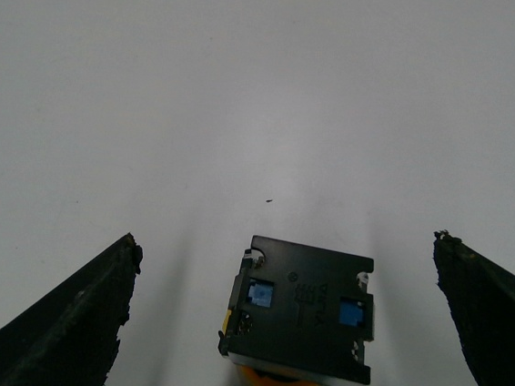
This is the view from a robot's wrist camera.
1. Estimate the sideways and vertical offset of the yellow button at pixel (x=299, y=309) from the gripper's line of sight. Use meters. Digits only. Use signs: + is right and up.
0.003, -0.003
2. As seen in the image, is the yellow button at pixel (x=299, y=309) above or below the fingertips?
below
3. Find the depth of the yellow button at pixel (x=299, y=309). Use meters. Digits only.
0.088
